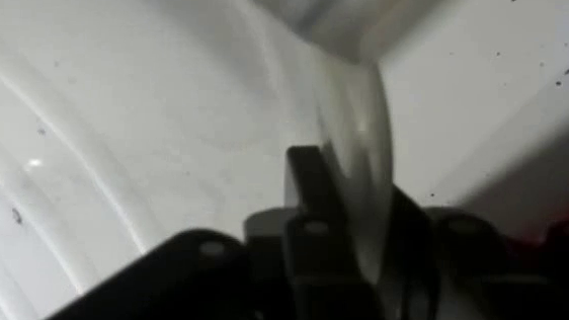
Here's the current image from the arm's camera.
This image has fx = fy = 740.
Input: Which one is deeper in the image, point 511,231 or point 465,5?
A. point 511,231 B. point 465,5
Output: A.
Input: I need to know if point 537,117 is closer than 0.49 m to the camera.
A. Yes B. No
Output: A.
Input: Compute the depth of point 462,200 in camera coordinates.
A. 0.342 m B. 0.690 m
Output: A.
